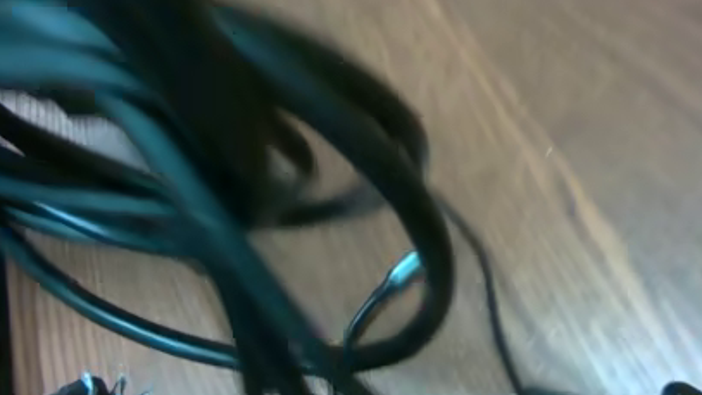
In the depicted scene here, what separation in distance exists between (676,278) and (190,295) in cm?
27.4

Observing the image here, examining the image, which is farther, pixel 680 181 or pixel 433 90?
pixel 433 90

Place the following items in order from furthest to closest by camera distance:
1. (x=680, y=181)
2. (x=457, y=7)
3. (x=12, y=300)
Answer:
(x=12, y=300) → (x=457, y=7) → (x=680, y=181)

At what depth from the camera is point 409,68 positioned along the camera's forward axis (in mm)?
363

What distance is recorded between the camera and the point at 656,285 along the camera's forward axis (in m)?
0.26

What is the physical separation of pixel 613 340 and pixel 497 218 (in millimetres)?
85

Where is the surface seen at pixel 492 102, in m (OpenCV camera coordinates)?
(0.085, -0.057, 0.330)

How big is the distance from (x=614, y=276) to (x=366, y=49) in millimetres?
219

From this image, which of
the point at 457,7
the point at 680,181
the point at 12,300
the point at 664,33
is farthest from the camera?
the point at 12,300

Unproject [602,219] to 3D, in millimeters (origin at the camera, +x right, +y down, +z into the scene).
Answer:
(129, 11, 277)

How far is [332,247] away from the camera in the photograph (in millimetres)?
331

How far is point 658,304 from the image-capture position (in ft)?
0.82

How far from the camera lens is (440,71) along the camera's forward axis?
13.90 inches

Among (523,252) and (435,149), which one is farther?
(435,149)

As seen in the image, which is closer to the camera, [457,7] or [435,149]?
[435,149]

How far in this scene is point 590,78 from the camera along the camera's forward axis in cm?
31.2

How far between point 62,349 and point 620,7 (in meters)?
0.41

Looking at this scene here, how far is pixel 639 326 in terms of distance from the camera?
251 millimetres

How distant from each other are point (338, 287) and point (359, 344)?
0.117 ft

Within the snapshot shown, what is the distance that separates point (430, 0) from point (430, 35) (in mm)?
30

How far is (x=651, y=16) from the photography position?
1.030ft

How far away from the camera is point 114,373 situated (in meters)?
0.35

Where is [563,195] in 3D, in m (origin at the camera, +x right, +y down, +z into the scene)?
(0.113, -0.001, 0.290)
